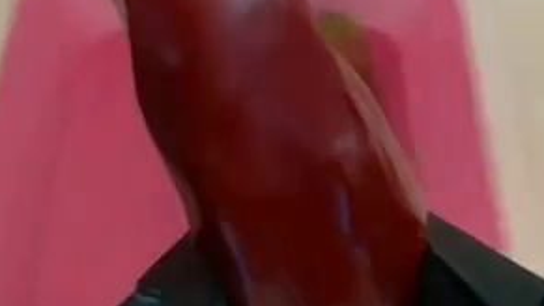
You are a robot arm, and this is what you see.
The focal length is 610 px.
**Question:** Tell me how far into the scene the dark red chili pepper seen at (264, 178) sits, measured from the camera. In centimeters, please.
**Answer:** ~7.7cm.

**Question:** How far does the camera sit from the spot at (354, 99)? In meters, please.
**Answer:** ~0.080m.

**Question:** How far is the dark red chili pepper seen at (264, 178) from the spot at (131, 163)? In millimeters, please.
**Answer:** ~227mm.

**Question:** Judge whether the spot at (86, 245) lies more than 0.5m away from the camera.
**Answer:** Nope.

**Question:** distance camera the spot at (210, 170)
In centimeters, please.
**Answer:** ~7.6cm.

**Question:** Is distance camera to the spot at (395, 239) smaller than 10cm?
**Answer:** Yep.

